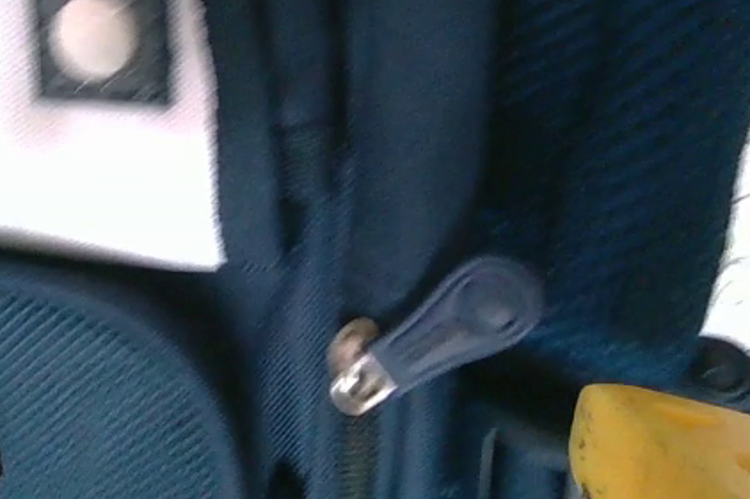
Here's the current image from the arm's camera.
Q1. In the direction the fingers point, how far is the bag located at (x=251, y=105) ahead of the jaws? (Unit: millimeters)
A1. 34 mm.

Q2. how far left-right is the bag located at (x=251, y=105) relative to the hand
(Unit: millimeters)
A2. Left 4 mm.

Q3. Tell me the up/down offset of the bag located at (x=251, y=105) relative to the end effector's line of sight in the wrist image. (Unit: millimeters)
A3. Up 32 mm.

